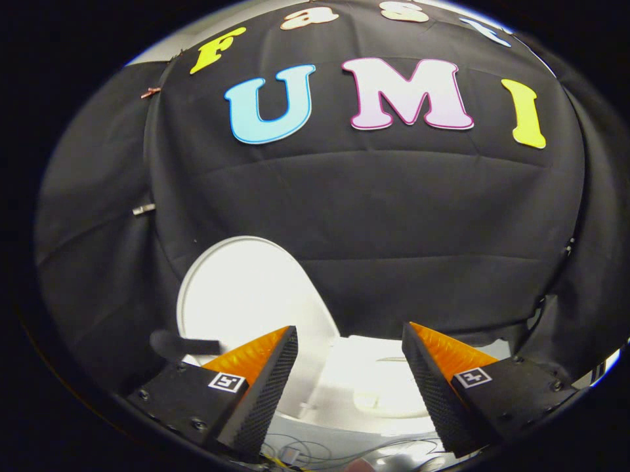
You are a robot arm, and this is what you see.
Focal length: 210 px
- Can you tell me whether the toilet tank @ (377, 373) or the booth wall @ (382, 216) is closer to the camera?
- The toilet tank
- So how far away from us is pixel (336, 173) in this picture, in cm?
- 62.4 cm
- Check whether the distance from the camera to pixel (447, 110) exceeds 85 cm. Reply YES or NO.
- NO
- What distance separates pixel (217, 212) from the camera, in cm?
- 80.8 cm
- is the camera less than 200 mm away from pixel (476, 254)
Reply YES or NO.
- NO
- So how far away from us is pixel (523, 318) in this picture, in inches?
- 23.5 in
